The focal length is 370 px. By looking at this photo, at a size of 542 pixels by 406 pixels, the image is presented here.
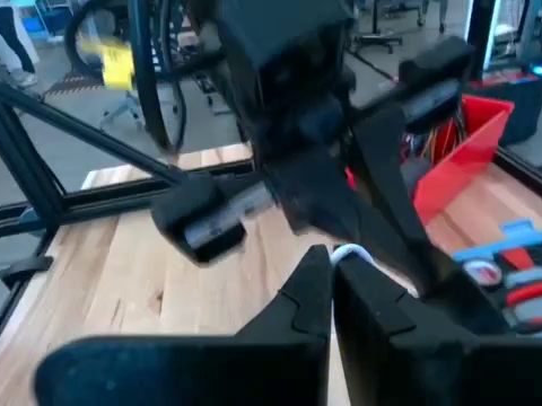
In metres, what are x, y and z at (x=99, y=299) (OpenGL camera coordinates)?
(-0.204, -0.115, -0.455)

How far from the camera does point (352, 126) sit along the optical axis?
158mm

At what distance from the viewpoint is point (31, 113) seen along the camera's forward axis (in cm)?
51.2

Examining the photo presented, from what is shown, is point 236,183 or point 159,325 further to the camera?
point 159,325

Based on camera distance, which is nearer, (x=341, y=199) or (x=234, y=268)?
(x=341, y=199)

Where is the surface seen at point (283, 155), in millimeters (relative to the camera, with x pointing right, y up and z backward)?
(6, 22, -172)

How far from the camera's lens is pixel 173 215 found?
6.92 inches

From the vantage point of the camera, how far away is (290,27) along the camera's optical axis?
13.6 centimetres

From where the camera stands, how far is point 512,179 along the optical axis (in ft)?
1.735

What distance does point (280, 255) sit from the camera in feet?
1.542

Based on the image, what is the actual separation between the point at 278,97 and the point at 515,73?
2414 millimetres

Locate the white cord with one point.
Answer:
(353, 248)

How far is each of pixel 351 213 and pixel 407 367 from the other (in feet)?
0.361

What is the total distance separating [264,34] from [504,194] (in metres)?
0.501

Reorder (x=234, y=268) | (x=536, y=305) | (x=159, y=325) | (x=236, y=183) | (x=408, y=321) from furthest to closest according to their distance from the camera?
(x=234, y=268)
(x=159, y=325)
(x=536, y=305)
(x=236, y=183)
(x=408, y=321)

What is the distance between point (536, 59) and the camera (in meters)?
2.579

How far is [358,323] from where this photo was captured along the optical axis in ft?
0.248

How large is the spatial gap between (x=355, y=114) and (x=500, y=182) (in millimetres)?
477
